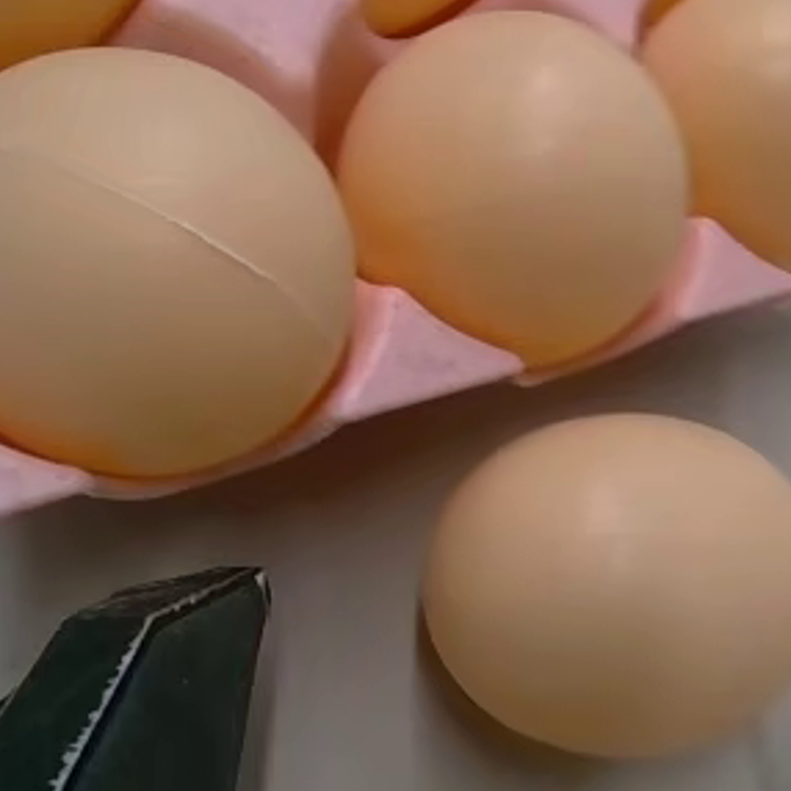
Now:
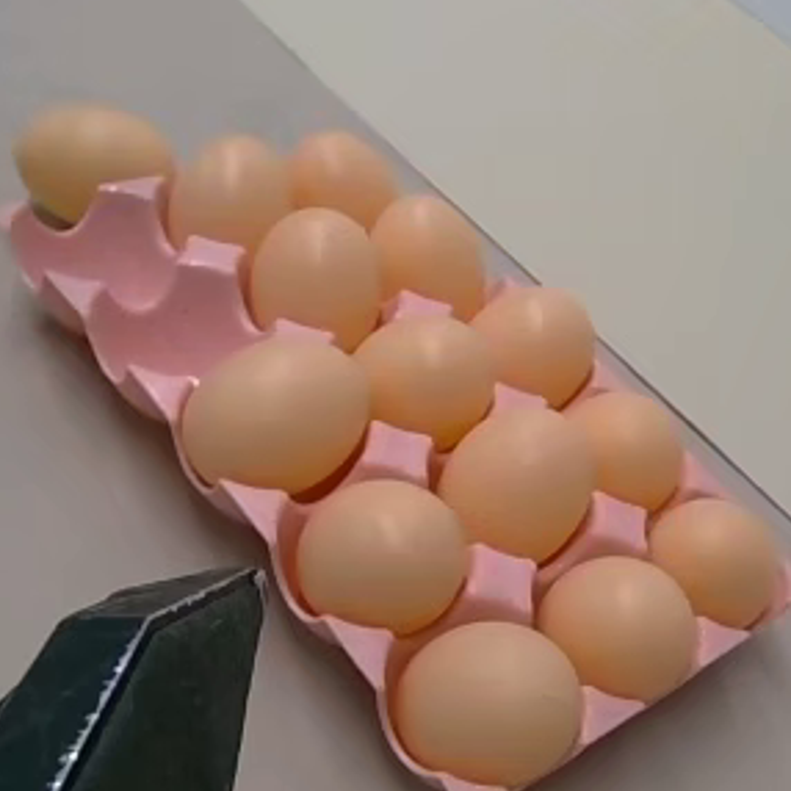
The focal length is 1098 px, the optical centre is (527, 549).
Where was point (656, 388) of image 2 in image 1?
out of view
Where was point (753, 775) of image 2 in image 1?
hidden
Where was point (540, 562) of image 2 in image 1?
[387, 11]
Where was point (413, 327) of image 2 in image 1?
out of view
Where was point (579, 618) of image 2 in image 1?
[413, 116]
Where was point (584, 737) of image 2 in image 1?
[347, 397]
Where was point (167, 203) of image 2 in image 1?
out of view
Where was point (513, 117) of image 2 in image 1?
out of view
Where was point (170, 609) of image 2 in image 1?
on the gripper
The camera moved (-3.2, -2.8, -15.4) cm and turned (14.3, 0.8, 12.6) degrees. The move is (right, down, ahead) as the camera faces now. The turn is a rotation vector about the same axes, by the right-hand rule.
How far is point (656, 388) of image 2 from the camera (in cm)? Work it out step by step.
In image 1: out of view, so can't triangulate
Depth ≈ 41.3 cm
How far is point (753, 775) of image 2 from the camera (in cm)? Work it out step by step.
In image 1: hidden, so can't triangulate
Depth ≈ 30.1 cm
